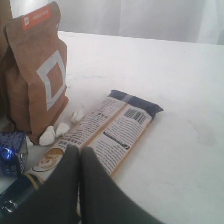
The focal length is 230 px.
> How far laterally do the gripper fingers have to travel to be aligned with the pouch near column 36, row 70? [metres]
From here, 0.053 metres to the left.
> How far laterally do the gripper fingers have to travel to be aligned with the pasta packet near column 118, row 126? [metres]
From here, 0.061 metres to the right.
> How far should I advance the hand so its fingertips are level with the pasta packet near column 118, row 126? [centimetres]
21.5 centimetres forward.
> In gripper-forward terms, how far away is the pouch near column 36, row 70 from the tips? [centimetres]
Roughly 19.2 centimetres.
